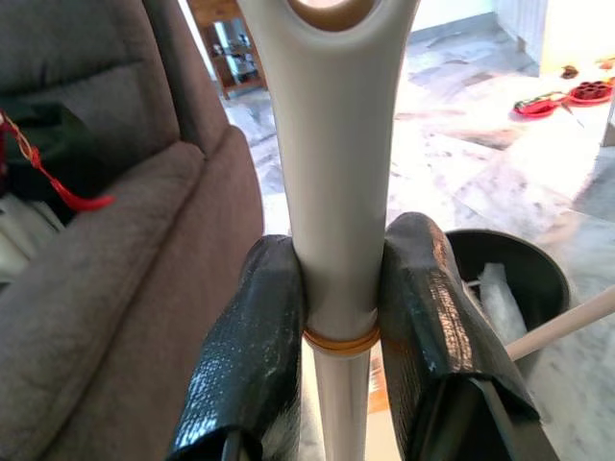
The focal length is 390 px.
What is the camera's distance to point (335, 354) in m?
0.103

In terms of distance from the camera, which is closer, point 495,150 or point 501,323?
point 501,323

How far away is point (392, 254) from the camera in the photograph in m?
0.086

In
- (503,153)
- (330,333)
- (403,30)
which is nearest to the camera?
(403,30)

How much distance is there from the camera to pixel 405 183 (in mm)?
1328

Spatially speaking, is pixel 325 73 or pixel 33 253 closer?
pixel 325 73

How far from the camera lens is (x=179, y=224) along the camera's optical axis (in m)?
0.705

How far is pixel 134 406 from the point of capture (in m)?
0.530

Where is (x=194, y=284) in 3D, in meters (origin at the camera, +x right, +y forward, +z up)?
(-0.212, 0.717, -0.103)

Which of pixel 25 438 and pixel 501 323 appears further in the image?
pixel 501 323

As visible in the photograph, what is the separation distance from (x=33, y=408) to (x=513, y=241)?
2.340ft

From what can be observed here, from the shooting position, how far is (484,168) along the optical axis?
50.44 inches

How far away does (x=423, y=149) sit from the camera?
1.464 m

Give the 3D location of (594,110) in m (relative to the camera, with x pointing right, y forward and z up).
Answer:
(0.984, 1.348, 0.407)

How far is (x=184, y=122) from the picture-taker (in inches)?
32.90

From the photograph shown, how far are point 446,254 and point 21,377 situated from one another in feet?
1.588

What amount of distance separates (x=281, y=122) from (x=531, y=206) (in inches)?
47.43

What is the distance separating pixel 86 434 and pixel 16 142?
16.11 inches

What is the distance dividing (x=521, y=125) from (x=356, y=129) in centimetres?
159.1

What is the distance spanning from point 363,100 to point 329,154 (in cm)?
1.1

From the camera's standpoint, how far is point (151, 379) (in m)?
0.569

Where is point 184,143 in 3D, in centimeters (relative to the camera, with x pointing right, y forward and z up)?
(-26.4, 82.5, 17.9)

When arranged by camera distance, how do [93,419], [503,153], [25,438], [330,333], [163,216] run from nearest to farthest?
1. [330,333]
2. [25,438]
3. [93,419]
4. [163,216]
5. [503,153]
